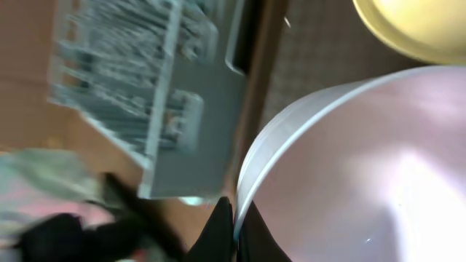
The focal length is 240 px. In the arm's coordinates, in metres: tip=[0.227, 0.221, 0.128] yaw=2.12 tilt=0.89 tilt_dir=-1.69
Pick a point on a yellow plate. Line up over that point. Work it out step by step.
Yellow plate: pixel (418, 25)
Where the gripper would land: (287, 199)
Error right in the image ≈ 0.052 m
Error up in the image ≈ 0.112 m
Image right, in the arm's axes = (cos(yaw), sin(yaw)) = (cos(2.12), sin(2.12)) = (-0.522, 0.853)
Image up, in the arm's axes = (-sin(yaw), cos(yaw)) = (-0.853, -0.522)
Move = error right · image right + error up · image up = 0.052 · (-0.522, 0.853) + 0.112 · (-0.853, -0.522) = (-0.123, -0.014) m
Goal = tip + move = (0.227, 0.221) + (-0.123, -0.014) = (0.104, 0.207) m
Distance to move = √((-0.123)² + (-0.014)²) = 0.124 m
Lined up before the move (within 0.02 m)? 0.124 ≥ 0.02, so no
